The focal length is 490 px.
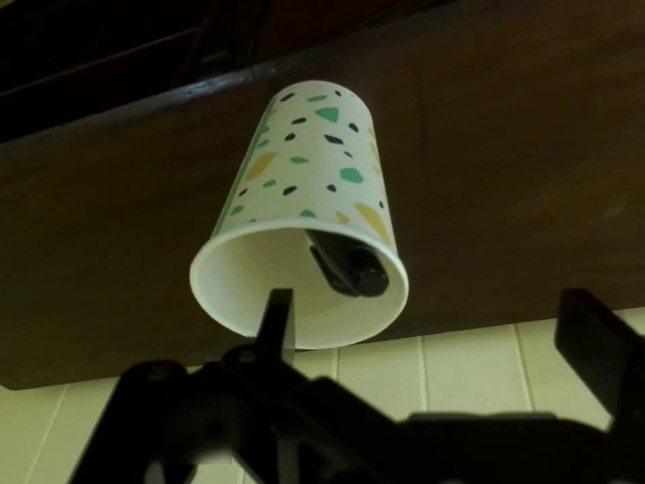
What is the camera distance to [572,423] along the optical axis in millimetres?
93

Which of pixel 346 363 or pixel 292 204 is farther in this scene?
pixel 346 363

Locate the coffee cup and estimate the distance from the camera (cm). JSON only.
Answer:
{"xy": [316, 158], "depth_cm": 20.2}

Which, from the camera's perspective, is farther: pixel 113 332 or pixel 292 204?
pixel 113 332

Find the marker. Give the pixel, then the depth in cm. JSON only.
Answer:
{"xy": [351, 263], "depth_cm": 18.6}

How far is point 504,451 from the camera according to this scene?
0.282 feet

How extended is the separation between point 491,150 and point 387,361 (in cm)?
24.9

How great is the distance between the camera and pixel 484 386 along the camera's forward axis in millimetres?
417

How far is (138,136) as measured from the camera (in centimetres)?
29.2

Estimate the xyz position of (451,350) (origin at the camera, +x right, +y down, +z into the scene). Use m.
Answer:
(0.118, 0.099, 0.448)

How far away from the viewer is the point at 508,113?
260 millimetres

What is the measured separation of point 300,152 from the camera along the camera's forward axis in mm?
205

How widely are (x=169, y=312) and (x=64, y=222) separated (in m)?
0.127

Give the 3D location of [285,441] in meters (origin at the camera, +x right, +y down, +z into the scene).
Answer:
(-0.007, 0.038, 0.095)

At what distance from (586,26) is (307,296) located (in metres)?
0.177

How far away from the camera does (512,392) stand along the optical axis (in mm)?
406

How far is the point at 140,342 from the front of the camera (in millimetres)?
494

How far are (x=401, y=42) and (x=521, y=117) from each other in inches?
3.11

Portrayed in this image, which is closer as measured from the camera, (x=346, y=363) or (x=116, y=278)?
(x=116, y=278)
